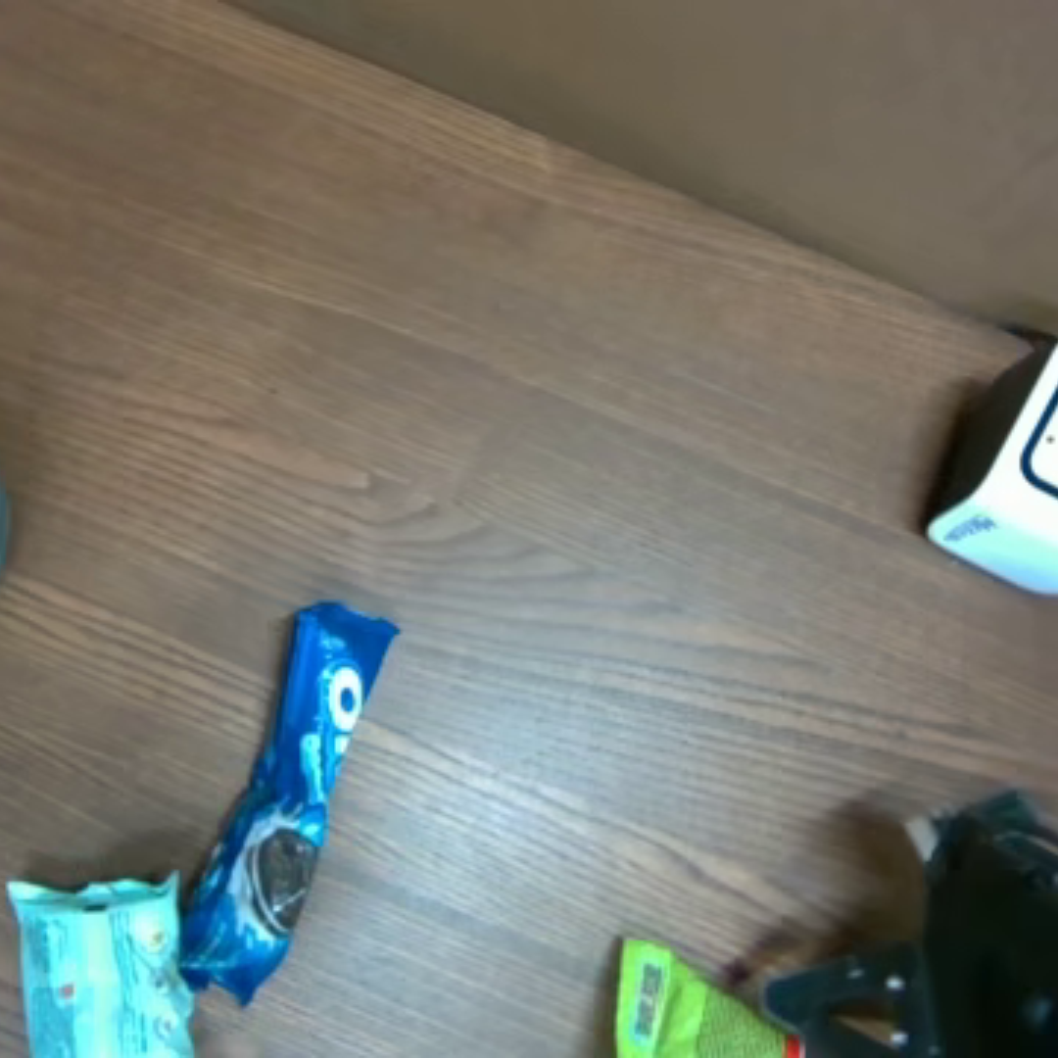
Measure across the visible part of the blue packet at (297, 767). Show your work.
Real size: about 18.1 cm
Opposite edges: (217, 984), (356, 612)
Apparent size = sqrt((356 - 217)^2 + (984 - 612)^2) = 397 px
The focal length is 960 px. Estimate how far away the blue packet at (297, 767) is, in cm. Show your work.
Depth = focal length * real size / apparent size = 960 * 18.1 / 397 = 43.8 cm
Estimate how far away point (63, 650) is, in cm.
48.3
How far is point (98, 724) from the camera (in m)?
0.476
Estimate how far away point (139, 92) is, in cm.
57.5
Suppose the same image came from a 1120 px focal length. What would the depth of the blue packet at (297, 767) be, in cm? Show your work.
Depth = focal length * real size / apparent size = 1120 * 18.1 / 397 = 51.1 cm
